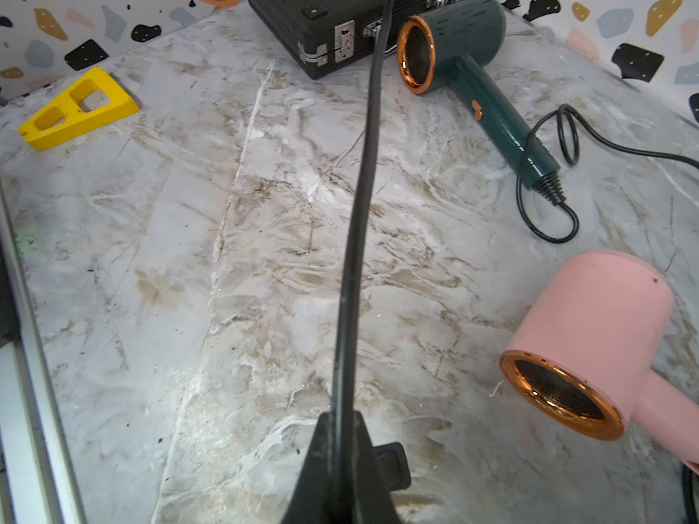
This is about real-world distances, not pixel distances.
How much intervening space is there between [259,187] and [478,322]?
0.852ft

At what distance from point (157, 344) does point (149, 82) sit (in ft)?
1.14

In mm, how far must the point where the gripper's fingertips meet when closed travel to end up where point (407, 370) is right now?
170

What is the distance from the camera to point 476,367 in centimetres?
25.5

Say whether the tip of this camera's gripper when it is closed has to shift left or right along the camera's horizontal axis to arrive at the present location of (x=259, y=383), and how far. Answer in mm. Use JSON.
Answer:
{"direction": "left", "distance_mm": 75}

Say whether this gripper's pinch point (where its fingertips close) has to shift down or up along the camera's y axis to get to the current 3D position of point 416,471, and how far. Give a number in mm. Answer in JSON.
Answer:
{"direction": "down", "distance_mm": 98}

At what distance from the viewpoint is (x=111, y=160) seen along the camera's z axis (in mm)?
345

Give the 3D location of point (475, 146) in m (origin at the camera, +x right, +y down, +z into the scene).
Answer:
(0.148, -0.128, 0.351)

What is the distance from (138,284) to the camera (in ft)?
0.93

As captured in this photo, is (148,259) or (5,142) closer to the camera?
(148,259)

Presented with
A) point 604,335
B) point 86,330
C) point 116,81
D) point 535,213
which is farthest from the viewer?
point 116,81

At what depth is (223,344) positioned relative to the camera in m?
0.26

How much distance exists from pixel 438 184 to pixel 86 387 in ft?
1.25

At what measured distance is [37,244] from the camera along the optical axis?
0.30m

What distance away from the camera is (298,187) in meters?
0.33

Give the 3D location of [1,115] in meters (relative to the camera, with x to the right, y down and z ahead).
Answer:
(-0.466, -0.183, 0.377)

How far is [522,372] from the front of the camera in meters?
0.23

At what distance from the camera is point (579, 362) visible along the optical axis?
191 millimetres

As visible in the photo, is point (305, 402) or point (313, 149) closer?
point (305, 402)

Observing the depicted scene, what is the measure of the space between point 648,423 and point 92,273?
47.5 cm

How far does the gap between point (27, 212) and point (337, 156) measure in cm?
35.2

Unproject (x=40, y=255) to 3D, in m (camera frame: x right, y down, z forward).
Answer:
(-0.323, -0.007, 0.296)

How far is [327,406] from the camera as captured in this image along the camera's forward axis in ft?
0.80

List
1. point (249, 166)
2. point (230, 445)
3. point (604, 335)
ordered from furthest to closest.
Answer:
point (249, 166) > point (230, 445) > point (604, 335)

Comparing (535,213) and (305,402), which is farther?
(535,213)

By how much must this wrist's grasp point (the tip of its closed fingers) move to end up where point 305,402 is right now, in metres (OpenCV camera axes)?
(-0.035, 0.058, 0.148)

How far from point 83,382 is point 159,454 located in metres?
0.09
